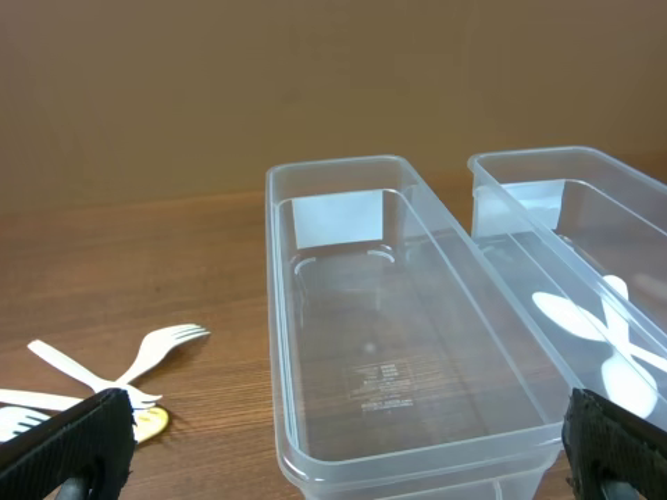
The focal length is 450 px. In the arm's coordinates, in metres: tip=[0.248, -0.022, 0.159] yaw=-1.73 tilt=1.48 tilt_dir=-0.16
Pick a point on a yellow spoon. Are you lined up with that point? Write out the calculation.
Yellow spoon: at (150, 418)
Spot straight below the gripper: below the image
Offset right in the image ≈ -0.135 m
Offset up in the image ≈ 0.128 m
Image right, in the arm's axes = (cos(yaw), sin(yaw)) = (cos(-1.73), sin(-1.73)) = (-0.159, -0.987)
Image up, in the arm's axes = (-sin(yaw), cos(yaw)) = (0.987, -0.159)
Move = offset right × image right + offset up × image up = -0.135 × (-0.159, -0.987) + 0.128 × (0.987, -0.159) = (0.148, 0.113) m
Goal = tip + move = (0.248, -0.022) + (0.148, 0.113) = (0.396, 0.091) m
Length of the move = √(0.148² + 0.113²) = 0.186 m
Lined up (within 0.02 m)? 0.186 ≥ 0.02, so no
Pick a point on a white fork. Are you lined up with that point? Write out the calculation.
White fork: at (9, 421)
Spot straight below the gripper: below the image
Offset right in the image ≈ -0.226 m
Offset up in the image ≈ 0.126 m
Image right, in the arm's axes = (cos(yaw), sin(yaw)) = (cos(-1.73), sin(-1.73)) = (-0.159, -0.987)
Image up, in the arm's axes = (-sin(yaw), cos(yaw)) = (0.987, -0.159)
Move = offset right × image right + offset up × image up = -0.226 × (-0.159, -0.987) + 0.126 × (0.987, -0.159) = (0.160, 0.203) m
Goal = tip + move = (0.248, -0.022) + (0.160, 0.203) = (0.408, 0.181) m
Length of the move = √(0.160² + 0.203²) = 0.258 m
Lined up (within 0.02 m)? 0.258 ≥ 0.02, so no
